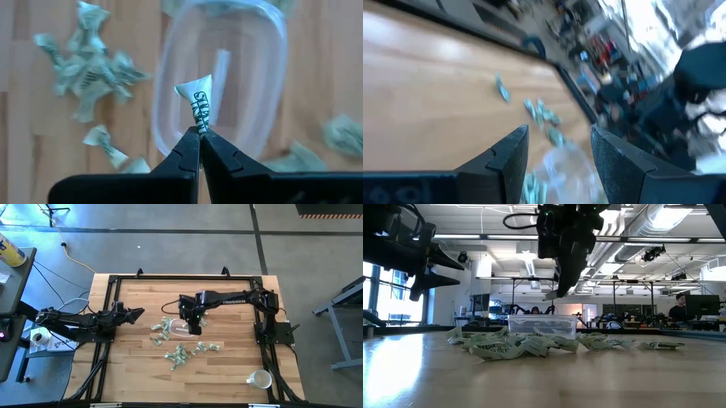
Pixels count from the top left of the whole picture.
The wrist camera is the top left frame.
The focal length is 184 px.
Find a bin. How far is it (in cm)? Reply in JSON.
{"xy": [164, 96], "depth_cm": 20.8}
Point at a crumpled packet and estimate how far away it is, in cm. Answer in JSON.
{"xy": [200, 123], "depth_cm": 10.3}
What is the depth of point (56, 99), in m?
0.24
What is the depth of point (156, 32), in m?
0.21
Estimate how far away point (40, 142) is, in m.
0.24
